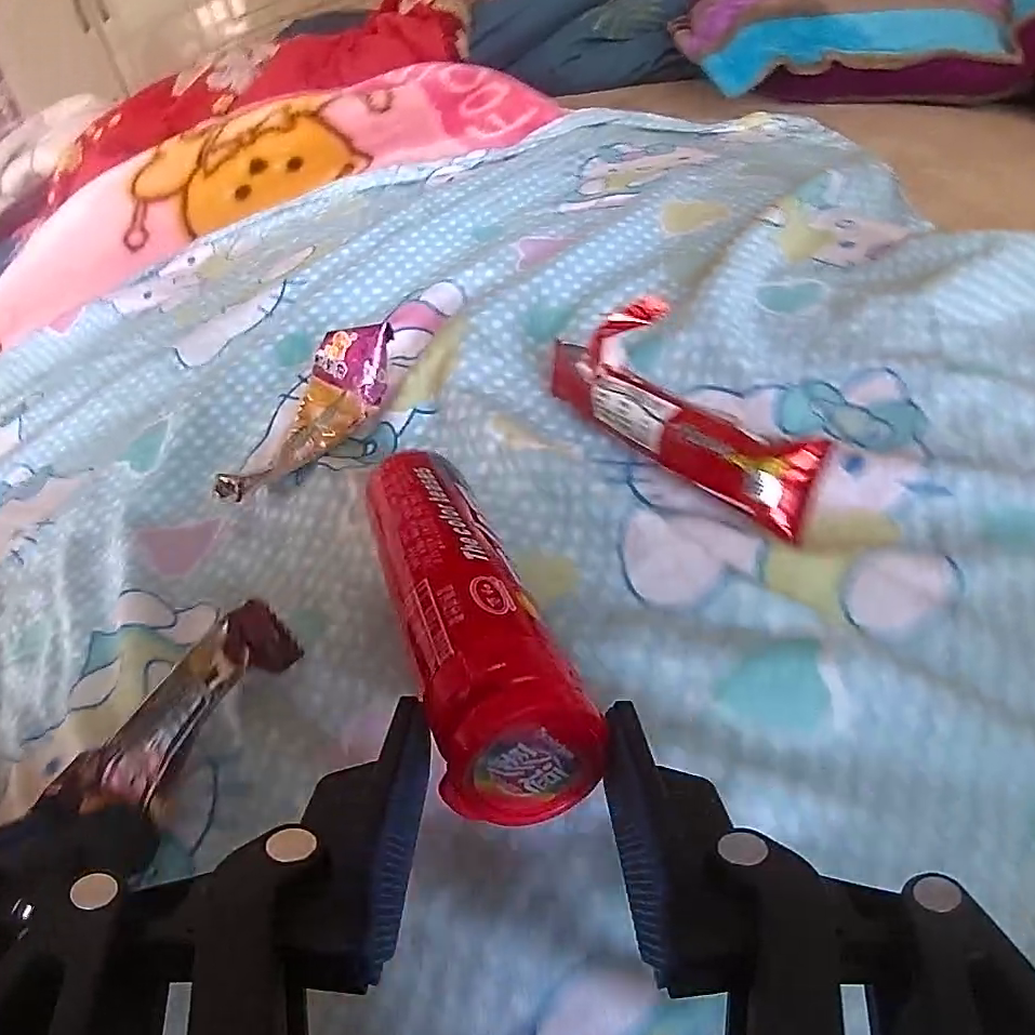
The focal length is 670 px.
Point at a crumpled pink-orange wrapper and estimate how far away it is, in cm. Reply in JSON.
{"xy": [336, 398], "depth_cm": 22.3}
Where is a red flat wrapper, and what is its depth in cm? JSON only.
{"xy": [685, 430], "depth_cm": 18.2}
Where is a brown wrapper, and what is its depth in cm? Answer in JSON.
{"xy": [187, 700], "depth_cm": 14.3}
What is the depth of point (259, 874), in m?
0.07
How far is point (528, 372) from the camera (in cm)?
23.0
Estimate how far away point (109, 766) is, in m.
0.13
